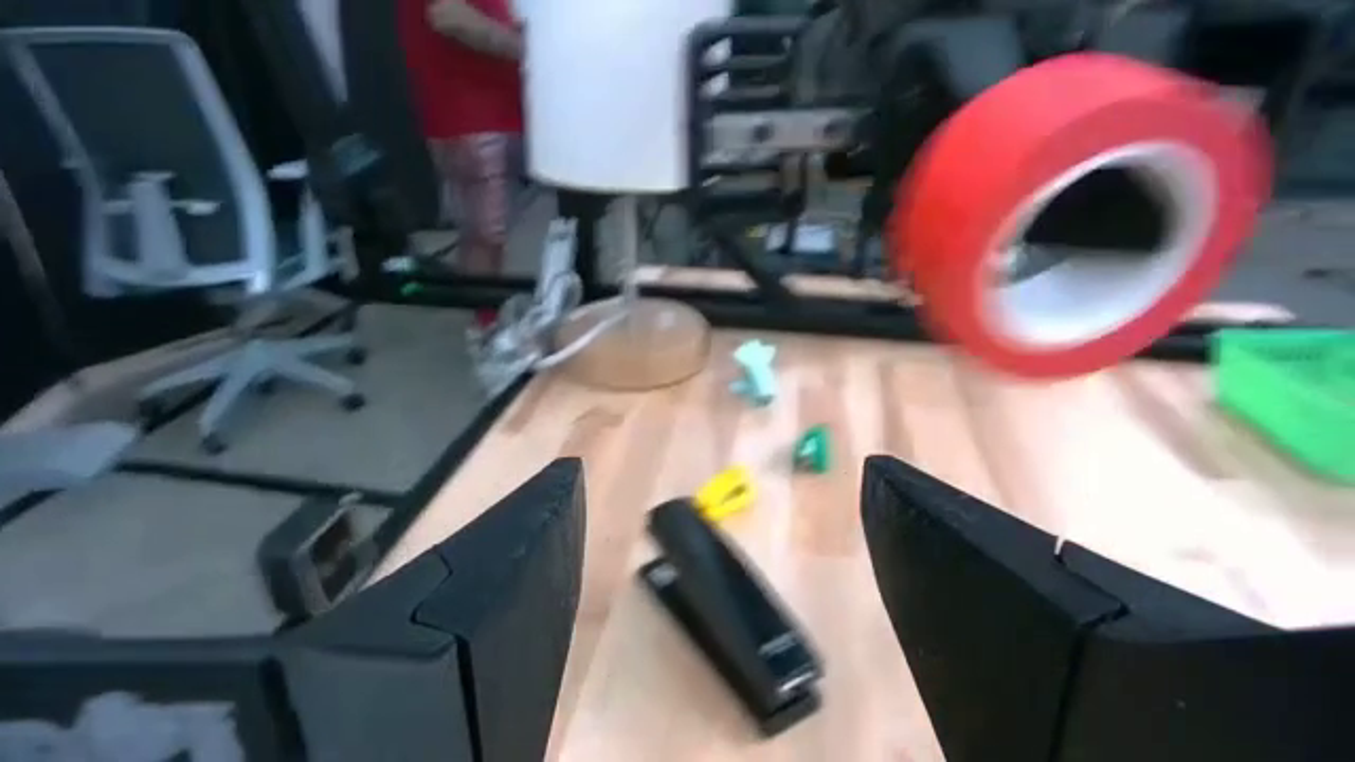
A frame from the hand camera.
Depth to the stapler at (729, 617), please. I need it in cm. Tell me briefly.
In camera coordinates, the stapler at (729, 617) has a depth of 31.4 centimeters.

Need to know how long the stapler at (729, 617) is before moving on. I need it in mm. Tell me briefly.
Measured end to end, the stapler at (729, 617) is approximately 120 millimeters.

